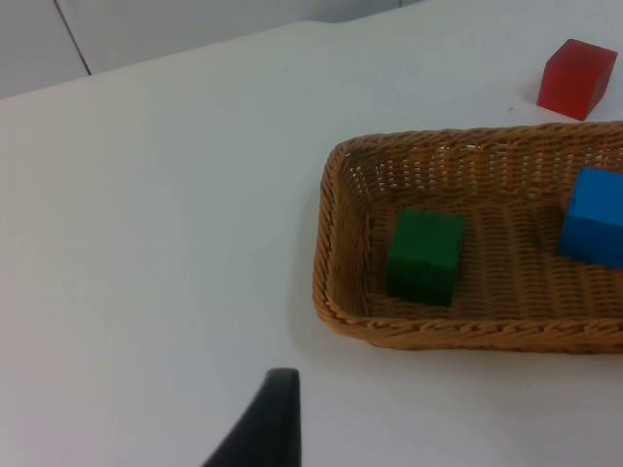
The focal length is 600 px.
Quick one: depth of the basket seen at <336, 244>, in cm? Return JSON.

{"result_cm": 43.3}

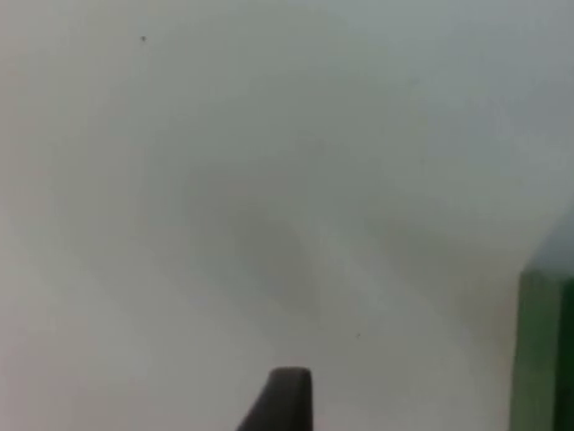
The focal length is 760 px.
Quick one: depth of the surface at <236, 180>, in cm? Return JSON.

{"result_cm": 16.2}

